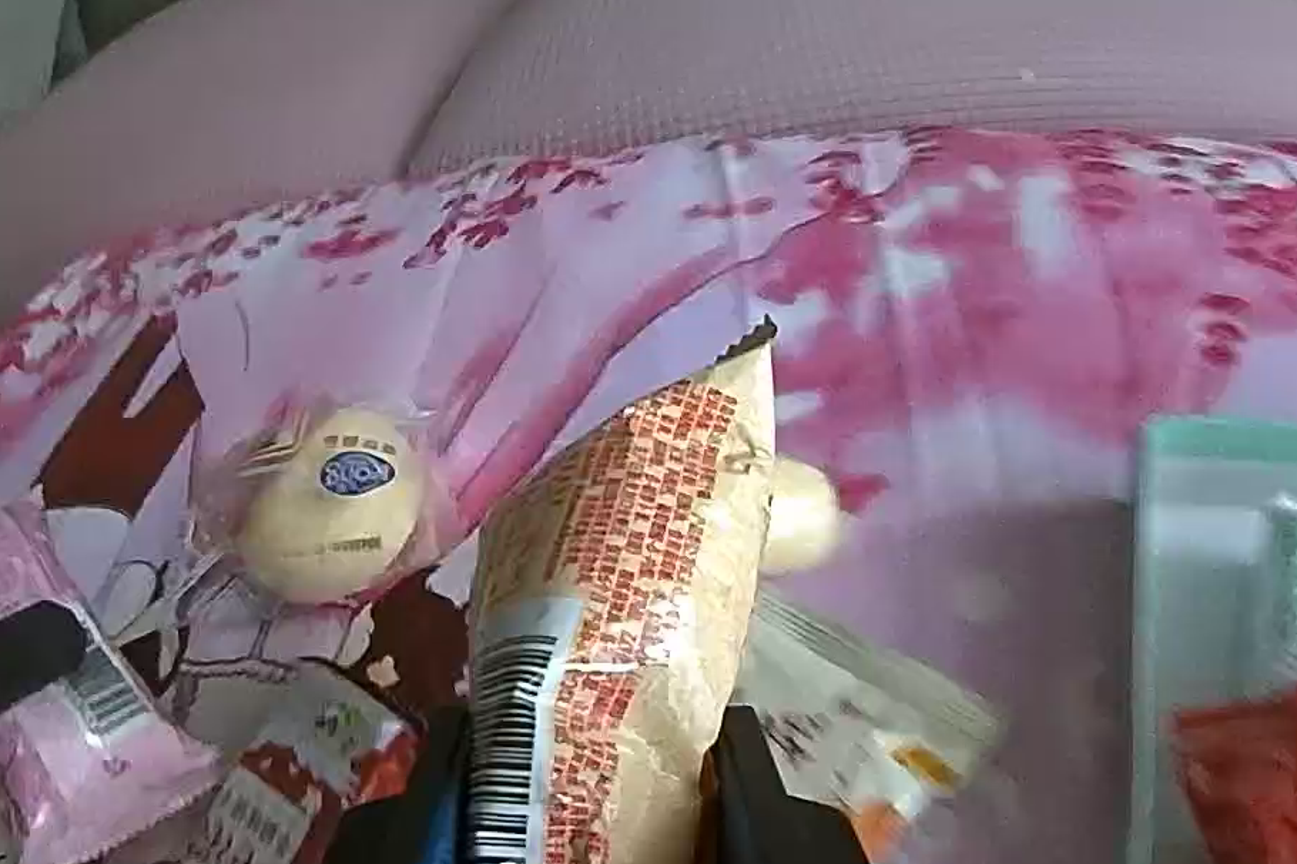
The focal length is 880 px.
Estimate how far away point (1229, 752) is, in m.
0.127
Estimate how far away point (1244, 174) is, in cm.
23.6
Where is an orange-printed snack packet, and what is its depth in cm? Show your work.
Location: (617, 565)
Opposite edges: (472, 649), (734, 677)
Span in pixels = sqrt((734 - 472)^2 + (677 - 649)^2) = 263 px
Actual span: about 3.4 cm
Distance = focal length * actual span / span in pixels = 880 * 3.4 / 263 = 11.4 cm
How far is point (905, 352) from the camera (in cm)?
24.0
